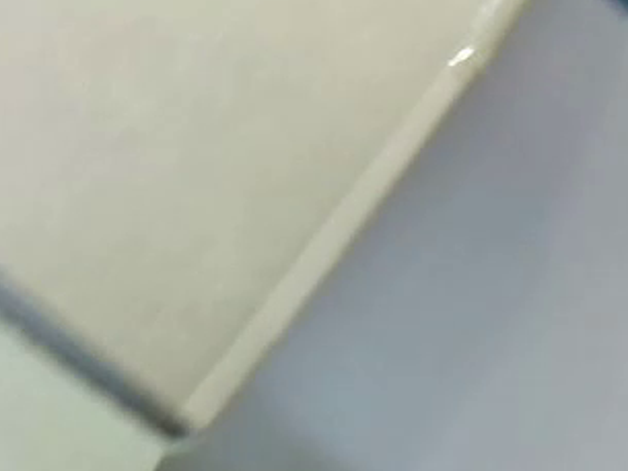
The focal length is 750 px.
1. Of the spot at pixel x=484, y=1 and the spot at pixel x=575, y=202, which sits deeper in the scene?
The spot at pixel x=575, y=202
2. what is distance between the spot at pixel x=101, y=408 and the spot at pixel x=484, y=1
12.3 cm
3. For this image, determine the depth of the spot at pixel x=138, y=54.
14.0 cm
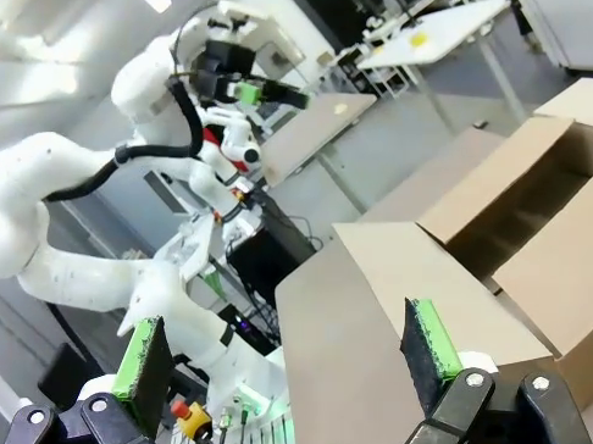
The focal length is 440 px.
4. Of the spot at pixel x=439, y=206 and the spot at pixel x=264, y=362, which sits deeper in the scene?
The spot at pixel x=264, y=362
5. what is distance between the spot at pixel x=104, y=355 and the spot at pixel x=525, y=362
398.8 cm
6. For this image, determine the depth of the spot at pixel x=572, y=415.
7.8 cm
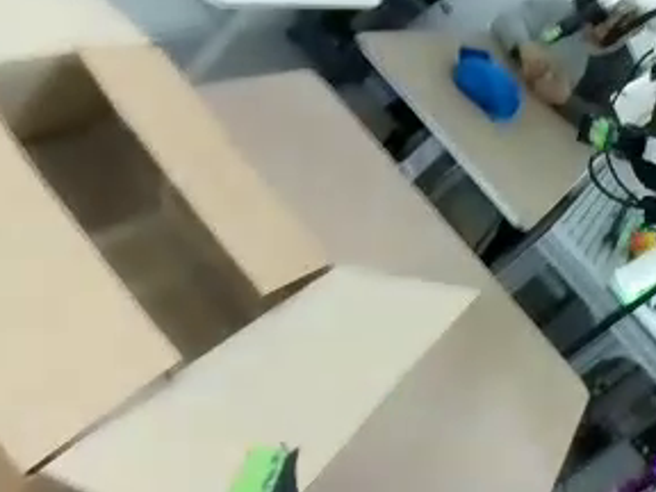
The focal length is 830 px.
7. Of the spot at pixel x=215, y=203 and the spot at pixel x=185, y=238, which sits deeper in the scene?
The spot at pixel x=185, y=238
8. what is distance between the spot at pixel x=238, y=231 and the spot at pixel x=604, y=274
150.8 cm
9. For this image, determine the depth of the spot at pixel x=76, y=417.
41.9 cm
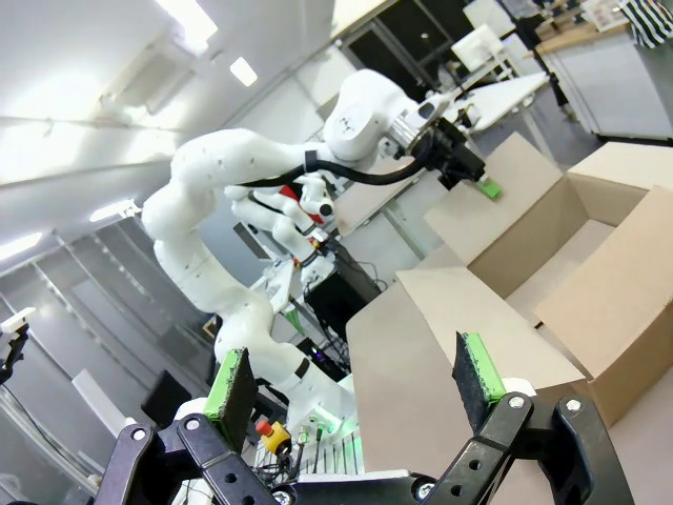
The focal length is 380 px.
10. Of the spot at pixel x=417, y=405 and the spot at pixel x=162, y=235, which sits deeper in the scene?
The spot at pixel x=162, y=235
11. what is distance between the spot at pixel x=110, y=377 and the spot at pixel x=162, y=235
269.9 cm
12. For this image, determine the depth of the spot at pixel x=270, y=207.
211.4 cm
